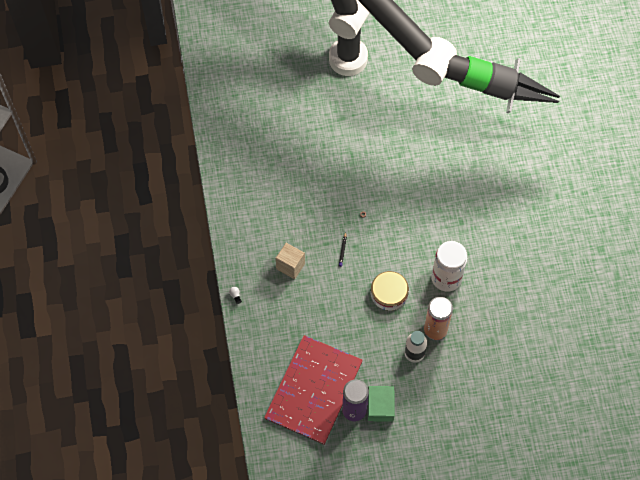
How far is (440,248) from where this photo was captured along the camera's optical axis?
9.383 feet

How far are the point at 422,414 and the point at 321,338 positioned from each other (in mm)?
281

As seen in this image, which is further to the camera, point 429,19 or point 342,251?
point 429,19

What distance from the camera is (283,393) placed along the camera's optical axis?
2849mm

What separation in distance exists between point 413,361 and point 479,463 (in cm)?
26.5

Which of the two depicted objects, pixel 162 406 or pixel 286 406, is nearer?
pixel 286 406

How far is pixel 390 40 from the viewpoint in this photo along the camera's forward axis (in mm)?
3244

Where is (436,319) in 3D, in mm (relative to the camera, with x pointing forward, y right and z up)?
(2798, 249, -170)

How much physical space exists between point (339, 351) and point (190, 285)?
3.743 ft

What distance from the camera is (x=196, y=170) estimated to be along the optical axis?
4102 millimetres

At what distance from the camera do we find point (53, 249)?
3989 millimetres

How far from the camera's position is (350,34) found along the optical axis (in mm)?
3036

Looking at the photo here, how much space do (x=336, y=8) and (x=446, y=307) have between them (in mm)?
740

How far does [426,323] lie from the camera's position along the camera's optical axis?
286.6 centimetres

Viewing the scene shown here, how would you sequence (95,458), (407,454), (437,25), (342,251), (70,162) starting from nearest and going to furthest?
(407,454) → (342,251) → (437,25) → (95,458) → (70,162)

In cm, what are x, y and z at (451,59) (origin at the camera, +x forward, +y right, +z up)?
(283.5, 28.5, 39.2)

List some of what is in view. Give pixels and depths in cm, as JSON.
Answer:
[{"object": "can", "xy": [355, 400], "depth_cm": 271.5}, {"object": "block", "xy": [290, 261], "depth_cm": 292.2}]

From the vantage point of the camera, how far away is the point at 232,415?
12.365ft
